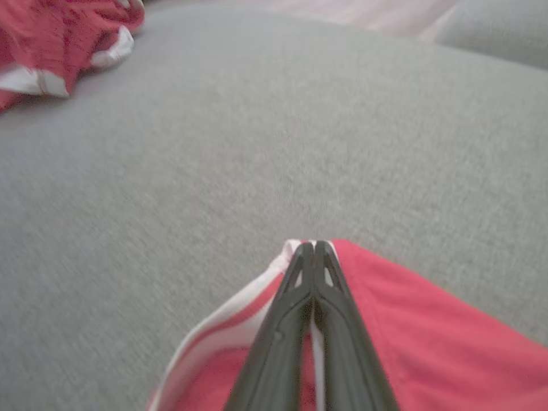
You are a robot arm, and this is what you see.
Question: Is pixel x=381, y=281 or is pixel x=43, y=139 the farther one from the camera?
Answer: pixel x=43, y=139

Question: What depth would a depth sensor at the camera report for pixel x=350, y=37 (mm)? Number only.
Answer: 267

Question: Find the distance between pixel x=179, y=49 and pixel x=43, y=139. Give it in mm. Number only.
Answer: 147

